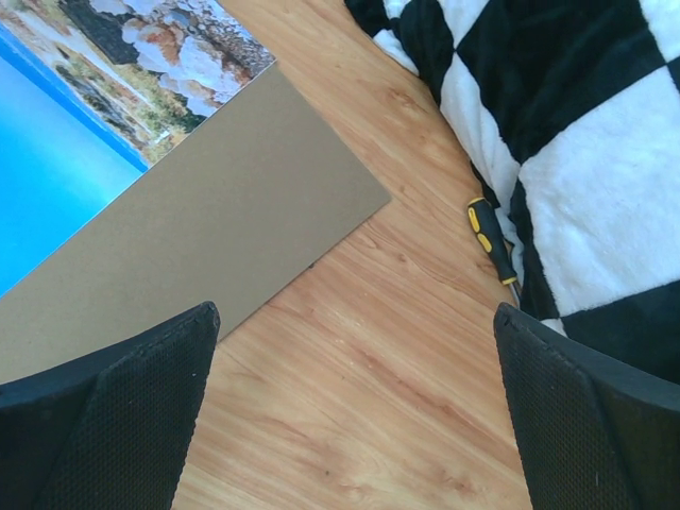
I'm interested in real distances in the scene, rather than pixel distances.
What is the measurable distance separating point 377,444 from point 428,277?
17.6 centimetres

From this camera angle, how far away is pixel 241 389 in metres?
0.40

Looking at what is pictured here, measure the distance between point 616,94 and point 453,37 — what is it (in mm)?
190

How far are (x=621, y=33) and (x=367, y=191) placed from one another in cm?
26.8

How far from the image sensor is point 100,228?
1.338 feet

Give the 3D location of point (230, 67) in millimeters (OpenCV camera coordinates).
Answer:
(-116, -200, 495)

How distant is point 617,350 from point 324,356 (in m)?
0.25

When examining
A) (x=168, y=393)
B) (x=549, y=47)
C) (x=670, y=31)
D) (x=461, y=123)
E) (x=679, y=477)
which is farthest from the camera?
(x=461, y=123)

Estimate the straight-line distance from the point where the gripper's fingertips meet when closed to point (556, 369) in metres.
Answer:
0.07

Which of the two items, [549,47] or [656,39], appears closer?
[656,39]

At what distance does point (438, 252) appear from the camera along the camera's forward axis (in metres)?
0.50

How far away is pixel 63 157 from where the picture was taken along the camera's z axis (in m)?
0.41

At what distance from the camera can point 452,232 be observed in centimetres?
51.5

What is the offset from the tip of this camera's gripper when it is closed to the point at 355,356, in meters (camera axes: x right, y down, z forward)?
(0.011, 0.079, 0.291)

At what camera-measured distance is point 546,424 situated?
0.10 m

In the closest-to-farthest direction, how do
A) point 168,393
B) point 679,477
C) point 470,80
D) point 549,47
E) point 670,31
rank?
point 679,477, point 168,393, point 670,31, point 549,47, point 470,80

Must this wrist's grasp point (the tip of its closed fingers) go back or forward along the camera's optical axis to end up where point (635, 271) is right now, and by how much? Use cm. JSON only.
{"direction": "forward", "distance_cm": 18.3}

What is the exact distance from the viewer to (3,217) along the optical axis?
1.274ft

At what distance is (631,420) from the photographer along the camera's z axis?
0.220 ft

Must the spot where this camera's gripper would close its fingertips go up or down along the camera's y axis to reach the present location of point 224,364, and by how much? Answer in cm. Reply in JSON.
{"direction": "down", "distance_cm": 7.7}

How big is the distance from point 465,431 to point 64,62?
20.31 inches

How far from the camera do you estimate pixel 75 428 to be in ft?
0.27

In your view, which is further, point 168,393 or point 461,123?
point 461,123

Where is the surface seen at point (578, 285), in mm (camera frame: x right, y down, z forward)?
(205, 26, 377)

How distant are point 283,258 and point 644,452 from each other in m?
0.40

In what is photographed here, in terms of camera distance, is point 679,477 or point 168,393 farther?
point 168,393

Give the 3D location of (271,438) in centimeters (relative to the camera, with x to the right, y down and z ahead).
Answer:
(-5.8, 15.7, 39.7)
